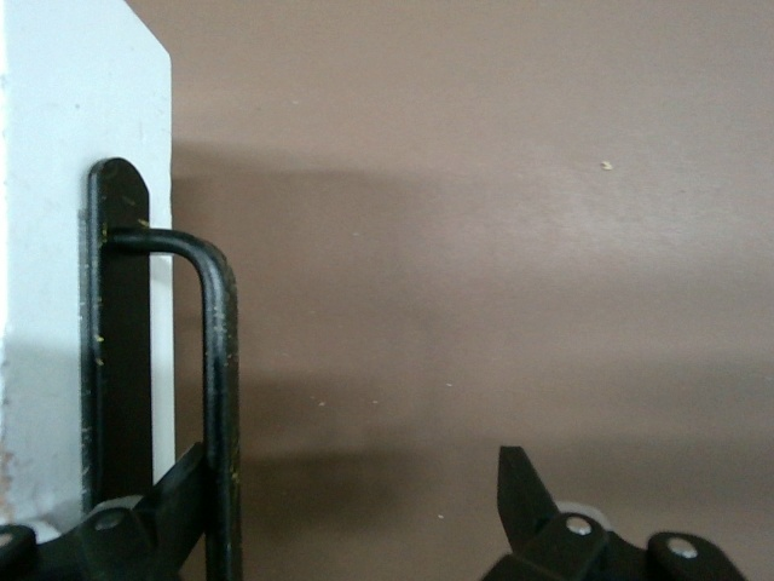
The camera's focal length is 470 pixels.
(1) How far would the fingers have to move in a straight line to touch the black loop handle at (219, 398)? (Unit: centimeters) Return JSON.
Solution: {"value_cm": 5.9}
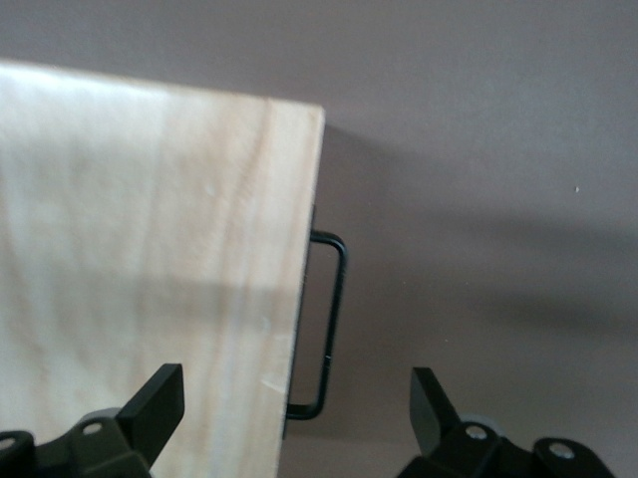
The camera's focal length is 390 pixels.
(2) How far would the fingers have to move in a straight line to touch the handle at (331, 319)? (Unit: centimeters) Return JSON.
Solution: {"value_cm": 15.7}
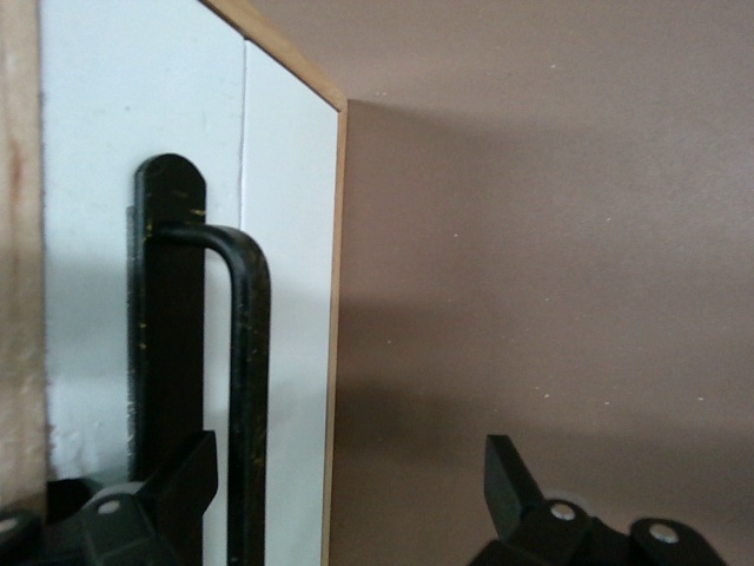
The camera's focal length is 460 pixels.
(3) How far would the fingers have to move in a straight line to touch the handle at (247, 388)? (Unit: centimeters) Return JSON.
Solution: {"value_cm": 5.3}
